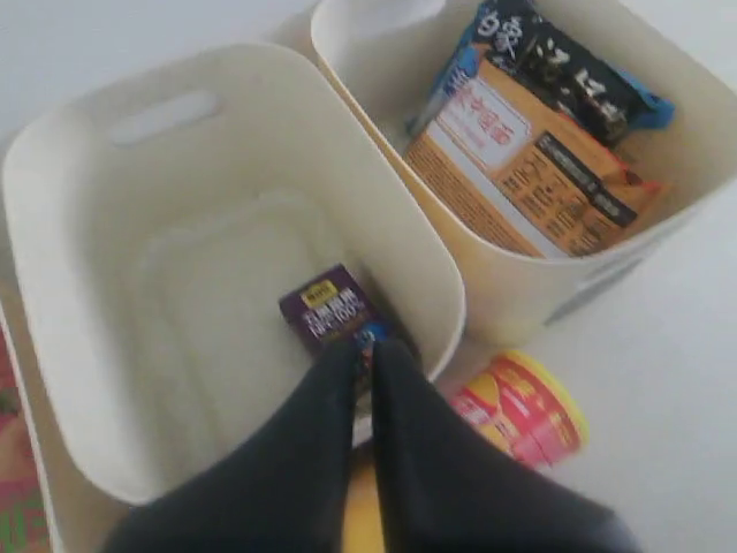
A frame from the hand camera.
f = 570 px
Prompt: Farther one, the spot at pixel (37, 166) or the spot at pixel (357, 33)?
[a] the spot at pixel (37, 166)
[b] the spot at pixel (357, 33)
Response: b

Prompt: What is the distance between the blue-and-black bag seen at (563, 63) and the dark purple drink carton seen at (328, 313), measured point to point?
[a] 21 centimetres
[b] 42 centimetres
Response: a

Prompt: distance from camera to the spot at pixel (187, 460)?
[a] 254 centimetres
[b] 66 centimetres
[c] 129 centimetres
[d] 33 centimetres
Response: d

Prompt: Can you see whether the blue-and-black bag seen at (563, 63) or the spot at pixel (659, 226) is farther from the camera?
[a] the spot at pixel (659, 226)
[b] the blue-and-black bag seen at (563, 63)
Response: b

